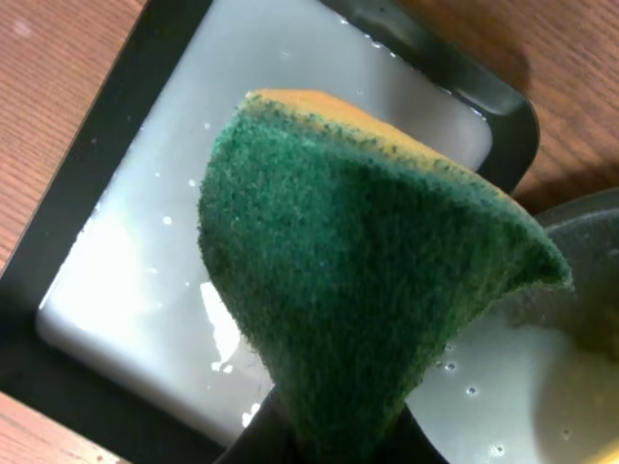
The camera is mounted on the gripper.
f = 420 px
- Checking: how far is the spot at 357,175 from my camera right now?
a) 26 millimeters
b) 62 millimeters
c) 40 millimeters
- b) 62 millimeters
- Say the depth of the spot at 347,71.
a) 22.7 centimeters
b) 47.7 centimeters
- a) 22.7 centimeters
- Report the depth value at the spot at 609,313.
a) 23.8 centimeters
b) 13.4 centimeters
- a) 23.8 centimeters
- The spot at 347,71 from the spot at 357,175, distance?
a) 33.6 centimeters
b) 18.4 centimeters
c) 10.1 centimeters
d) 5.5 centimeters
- b) 18.4 centimeters
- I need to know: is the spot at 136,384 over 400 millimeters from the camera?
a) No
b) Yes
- a) No
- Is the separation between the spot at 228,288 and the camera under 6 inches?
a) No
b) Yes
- b) Yes
